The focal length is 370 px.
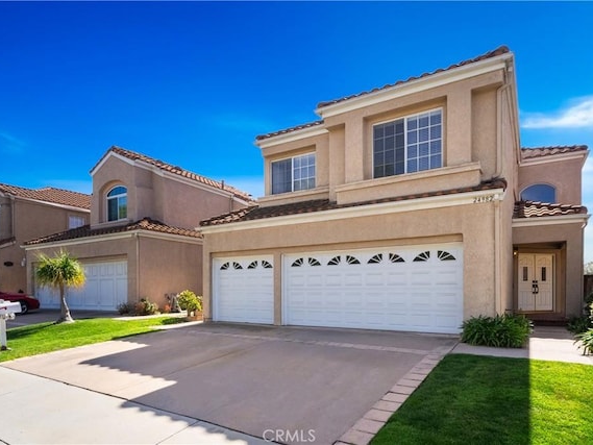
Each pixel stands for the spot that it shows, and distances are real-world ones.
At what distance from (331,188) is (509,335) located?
6844 millimetres

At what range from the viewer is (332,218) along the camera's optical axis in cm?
1151

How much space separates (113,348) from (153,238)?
9.00 metres

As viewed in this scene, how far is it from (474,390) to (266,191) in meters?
11.9

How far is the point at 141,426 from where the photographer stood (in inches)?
188

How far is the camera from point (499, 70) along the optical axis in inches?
394

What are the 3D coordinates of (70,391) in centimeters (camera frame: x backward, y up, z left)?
(-636, -292, 392)

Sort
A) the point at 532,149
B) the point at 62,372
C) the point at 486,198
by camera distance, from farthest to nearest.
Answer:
the point at 532,149 → the point at 486,198 → the point at 62,372

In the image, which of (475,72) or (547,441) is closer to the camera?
(547,441)

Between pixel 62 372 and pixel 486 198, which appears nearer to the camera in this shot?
pixel 62 372

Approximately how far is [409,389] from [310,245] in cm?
666

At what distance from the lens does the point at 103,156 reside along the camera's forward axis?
799 inches

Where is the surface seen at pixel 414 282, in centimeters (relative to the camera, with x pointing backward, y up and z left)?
(-1024, -168, -327)

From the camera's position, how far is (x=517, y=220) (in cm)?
1300

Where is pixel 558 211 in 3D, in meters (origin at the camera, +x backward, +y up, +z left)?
(-12.89, 0.40, -9.13)

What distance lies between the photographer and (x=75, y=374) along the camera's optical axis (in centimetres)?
736

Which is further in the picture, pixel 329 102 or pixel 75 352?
pixel 329 102

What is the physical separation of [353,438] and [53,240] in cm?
2232

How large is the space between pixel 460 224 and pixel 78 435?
8.93 metres

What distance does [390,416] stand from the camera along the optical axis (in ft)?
15.4

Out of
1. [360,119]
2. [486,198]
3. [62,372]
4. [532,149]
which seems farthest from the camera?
[532,149]

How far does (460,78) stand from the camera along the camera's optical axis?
1053cm

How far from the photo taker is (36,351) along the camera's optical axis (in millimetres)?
9641
